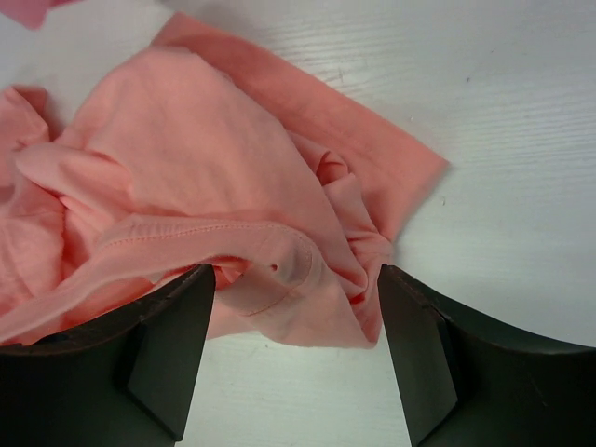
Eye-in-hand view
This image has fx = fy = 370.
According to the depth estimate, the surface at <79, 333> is 8cm from the camera.
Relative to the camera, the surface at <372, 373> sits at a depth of 24cm.
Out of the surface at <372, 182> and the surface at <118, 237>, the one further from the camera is the surface at <372, 182>.
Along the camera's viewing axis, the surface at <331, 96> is 21cm out.
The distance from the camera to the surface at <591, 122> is 19cm.
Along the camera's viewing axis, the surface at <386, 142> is 21cm out.
